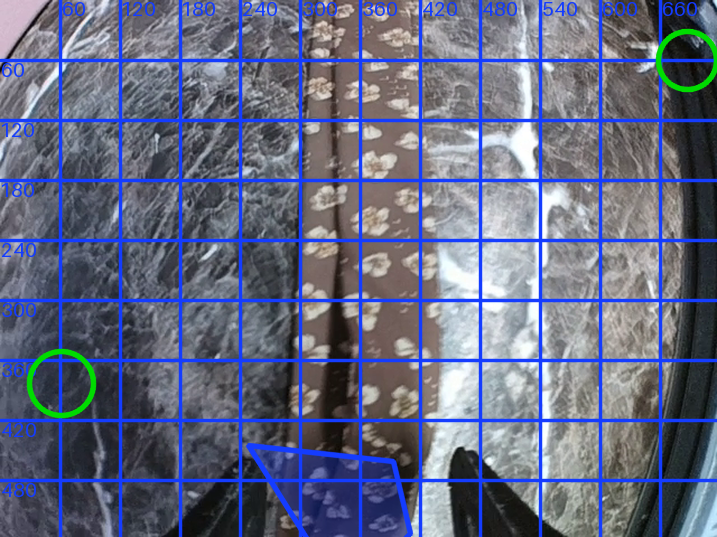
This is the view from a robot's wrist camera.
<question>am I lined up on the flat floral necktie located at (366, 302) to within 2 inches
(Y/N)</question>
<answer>Y</answer>
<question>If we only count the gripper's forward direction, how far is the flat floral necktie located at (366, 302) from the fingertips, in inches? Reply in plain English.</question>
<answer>1.9 inches.</answer>
